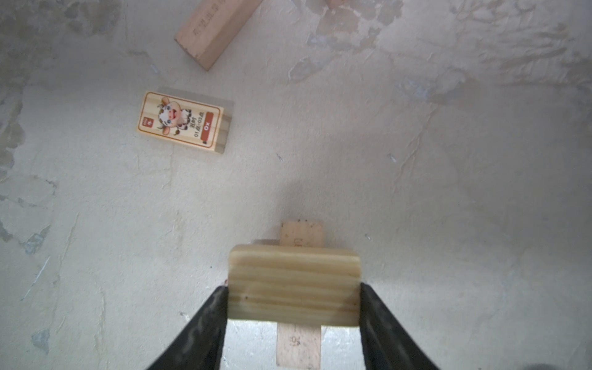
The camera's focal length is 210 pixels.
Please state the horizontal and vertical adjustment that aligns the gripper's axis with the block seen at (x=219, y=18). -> The alignment correction needed for the block seen at (x=219, y=18) in the gripper frame is 4.9 centimetres to the left and 11.7 centimetres up.
